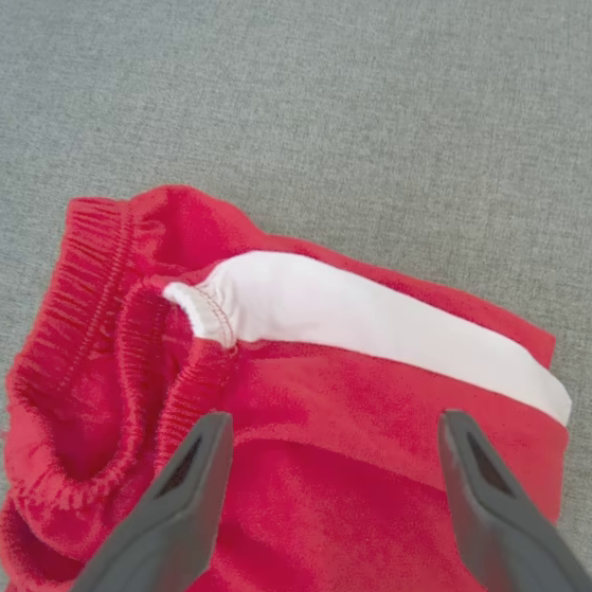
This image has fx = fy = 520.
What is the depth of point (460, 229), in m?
0.19
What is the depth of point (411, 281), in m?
0.17
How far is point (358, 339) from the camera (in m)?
0.15
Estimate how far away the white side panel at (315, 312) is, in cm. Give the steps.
True span ≈ 11.0 cm
Edges: (176, 281), (540, 364)
Span in the image = sqrt((540 - 176)^2 + (364 - 281)^2) = 373 px
Depth = focal length * true span / span in the image = 520 * 11.0 / 373 = 15.3 cm
